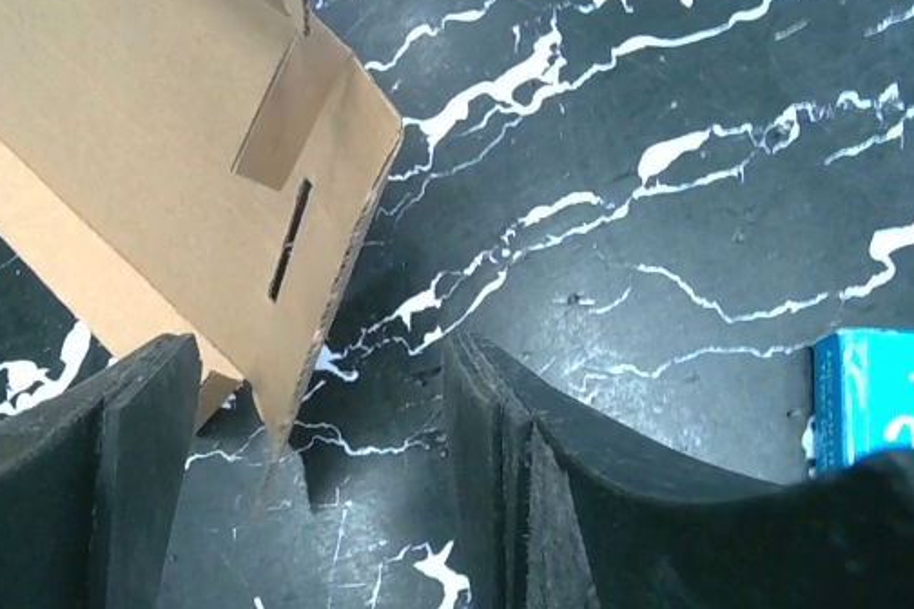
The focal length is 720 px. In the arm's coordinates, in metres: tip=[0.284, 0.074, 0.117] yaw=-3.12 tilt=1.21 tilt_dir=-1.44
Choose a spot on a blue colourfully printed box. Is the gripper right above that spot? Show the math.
Blue colourfully printed box: at (873, 372)
Where the gripper would land: (404, 410)
Gap right in the image ≈ 0.133 m
Gap up in the image ≈ 0.002 m
Image right, in the arm's axes = (cos(yaw), sin(yaw)) = (cos(-3.12), sin(-3.12)) = (-1.000, -0.022)
Image up, in the arm's axes = (-sin(yaw), cos(yaw)) = (0.022, -1.000)
Move = gap right · image right + gap up · image up = 0.133 · (-1.000, -0.022) + 0.002 · (0.022, -1.000) = (-0.133, -0.005) m
Target = tip + move = (0.284, 0.074) + (-0.133, -0.005) = (0.151, 0.069) m
Distance to move = √((-0.133)² + (-0.005)²) = 0.133 m
Lined up (within 0.02 m)? 0.133 ≥ 0.02, so no
